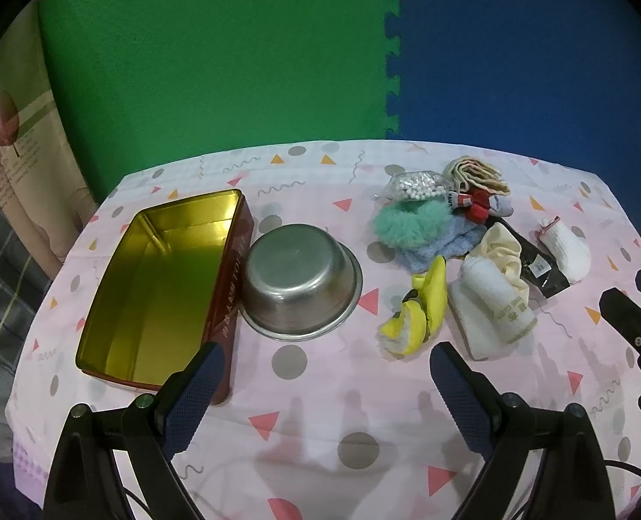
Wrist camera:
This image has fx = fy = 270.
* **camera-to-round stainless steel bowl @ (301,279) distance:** 0.23 m
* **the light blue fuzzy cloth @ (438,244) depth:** 0.25 m
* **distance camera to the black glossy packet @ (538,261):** 0.21 m
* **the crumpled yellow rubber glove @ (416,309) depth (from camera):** 0.19 m
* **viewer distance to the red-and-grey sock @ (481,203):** 0.22 m
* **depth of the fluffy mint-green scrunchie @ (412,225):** 0.23 m
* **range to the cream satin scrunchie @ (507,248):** 0.21 m
